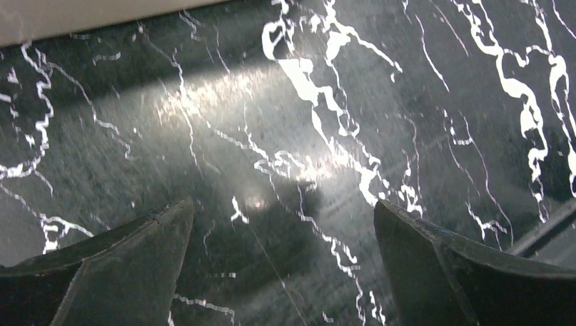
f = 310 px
Operator: Which is more close to camera, the surface at column 119, row 274 or the surface at column 79, row 26?
Robot: The surface at column 119, row 274 is nearer the lens.
Operator: Work out how far the surface at column 367, row 53 is from the camera's viewpoint. Use cm.
Robot: Close to 19.1 cm.
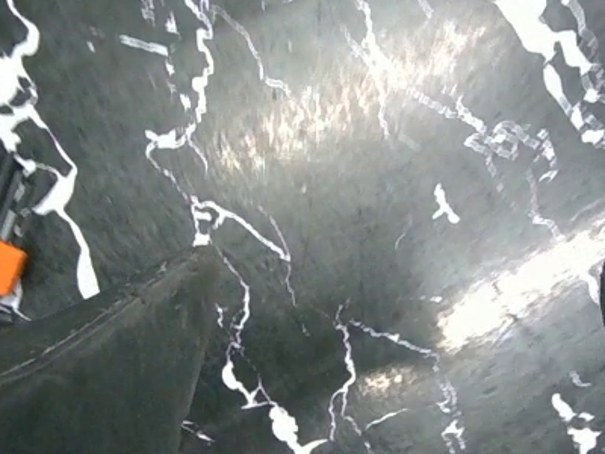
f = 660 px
Operator: Work out how far the surface at column 253, row 320 is from the camera's viewpoint. Use cm.
Robot: Close to 24.9 cm.
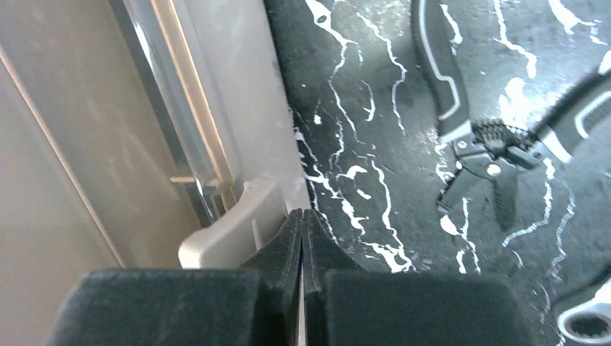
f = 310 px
Operator: Work out how far the surface at column 334, row 55 is from the camera's viewpoint. Use cm.
Robot: Close to 20.2 cm.
